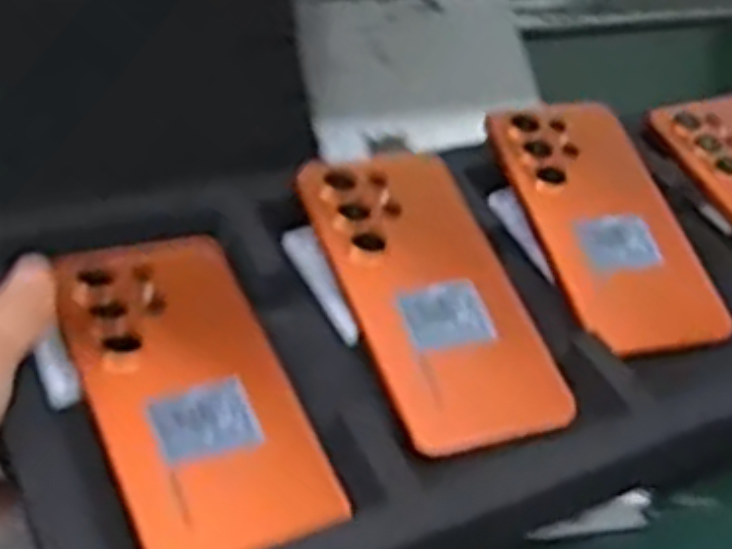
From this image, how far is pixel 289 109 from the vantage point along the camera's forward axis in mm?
632

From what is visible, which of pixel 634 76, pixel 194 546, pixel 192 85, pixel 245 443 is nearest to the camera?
pixel 194 546

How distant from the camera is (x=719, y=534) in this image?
495 millimetres

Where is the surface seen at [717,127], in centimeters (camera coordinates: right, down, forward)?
(19.9, -8.4, 65.3)

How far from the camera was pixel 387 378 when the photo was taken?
50.0 centimetres

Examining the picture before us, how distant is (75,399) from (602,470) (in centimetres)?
21.3

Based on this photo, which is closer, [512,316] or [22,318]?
[22,318]

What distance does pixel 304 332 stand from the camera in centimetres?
52.6

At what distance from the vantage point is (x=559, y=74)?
0.801 m

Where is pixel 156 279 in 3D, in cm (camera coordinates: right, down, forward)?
(-9.0, 0.3, 52.5)

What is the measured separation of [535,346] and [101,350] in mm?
184

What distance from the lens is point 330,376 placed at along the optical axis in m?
0.505

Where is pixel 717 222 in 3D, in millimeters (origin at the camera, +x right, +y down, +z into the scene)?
(188, -28, 616)

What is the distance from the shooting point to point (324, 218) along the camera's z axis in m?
0.555

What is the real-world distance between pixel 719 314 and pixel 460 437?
155 mm

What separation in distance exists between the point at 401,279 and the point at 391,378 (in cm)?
5.5

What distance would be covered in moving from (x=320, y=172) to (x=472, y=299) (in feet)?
0.324

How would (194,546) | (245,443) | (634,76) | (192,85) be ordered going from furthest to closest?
1. (634,76)
2. (192,85)
3. (245,443)
4. (194,546)

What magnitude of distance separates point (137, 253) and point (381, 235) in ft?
0.358

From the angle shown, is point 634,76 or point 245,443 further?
point 634,76

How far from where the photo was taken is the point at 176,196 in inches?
22.14

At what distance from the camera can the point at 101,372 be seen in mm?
484

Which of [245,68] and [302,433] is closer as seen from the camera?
[302,433]
